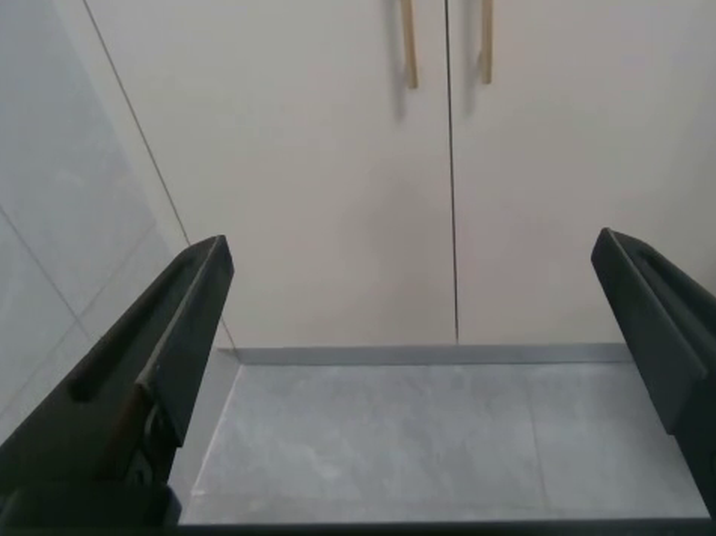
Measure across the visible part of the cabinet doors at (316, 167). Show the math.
Actual size: about 39.8 cm
Edges: (161, 172), (451, 163)
Apparent size = sqrt((451 - 161)^2 + (172 - 163)^2) = 290 px
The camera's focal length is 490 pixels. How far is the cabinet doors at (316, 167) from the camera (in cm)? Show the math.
Depth = focal length * actual size / apparent size = 490 * 39.8 / 290 = 67.2 cm
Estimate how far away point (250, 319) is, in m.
0.852
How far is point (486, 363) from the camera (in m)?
0.959
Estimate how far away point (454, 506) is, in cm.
75.1
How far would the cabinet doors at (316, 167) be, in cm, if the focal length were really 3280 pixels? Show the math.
Depth = focal length * actual size / apparent size = 3280 * 39.8 / 290 = 450.2 cm
